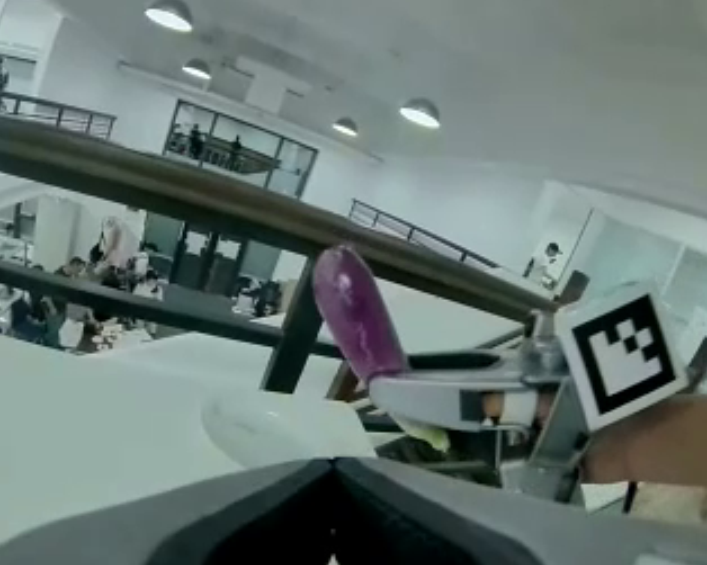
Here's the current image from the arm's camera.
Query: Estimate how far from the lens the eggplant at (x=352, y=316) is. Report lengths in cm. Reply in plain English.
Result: The eggplant at (x=352, y=316) appears at a camera distance of 24.1 cm.
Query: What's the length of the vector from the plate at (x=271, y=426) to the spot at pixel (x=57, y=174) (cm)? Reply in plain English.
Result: The straight-line distance between the plate at (x=271, y=426) and the spot at pixel (x=57, y=174) is 45.9 cm.
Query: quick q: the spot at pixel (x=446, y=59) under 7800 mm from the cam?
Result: Yep
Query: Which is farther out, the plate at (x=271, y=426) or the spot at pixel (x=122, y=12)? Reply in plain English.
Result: Comparing the spot at pixel (x=122, y=12) and the plate at (x=271, y=426), the more distant object is the spot at pixel (x=122, y=12).
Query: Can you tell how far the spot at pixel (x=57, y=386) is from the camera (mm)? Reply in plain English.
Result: The range from the camera to the spot at pixel (x=57, y=386) is 307 mm.
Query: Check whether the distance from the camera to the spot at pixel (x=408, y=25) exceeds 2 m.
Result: Yep
